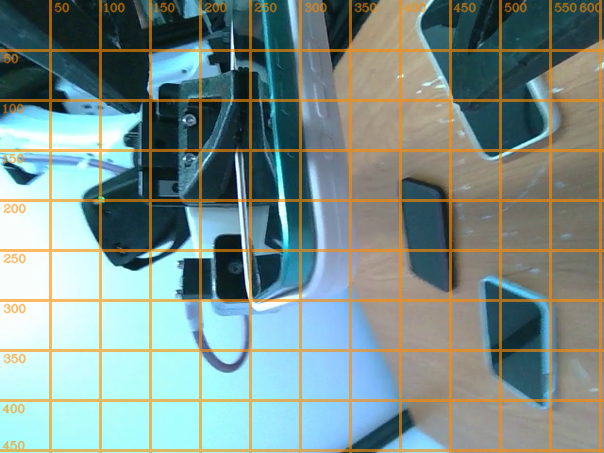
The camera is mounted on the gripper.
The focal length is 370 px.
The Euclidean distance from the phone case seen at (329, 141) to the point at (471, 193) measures 337 mm.
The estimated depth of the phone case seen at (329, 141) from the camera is 99 mm.
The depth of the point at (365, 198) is 600 mm.
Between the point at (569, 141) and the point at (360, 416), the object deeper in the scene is the point at (360, 416).
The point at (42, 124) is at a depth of 379 mm.
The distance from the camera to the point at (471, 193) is 390 mm.
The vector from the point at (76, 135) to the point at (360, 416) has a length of 796 mm.
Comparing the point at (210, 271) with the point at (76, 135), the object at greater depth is the point at (76, 135).
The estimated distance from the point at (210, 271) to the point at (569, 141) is 277 mm.
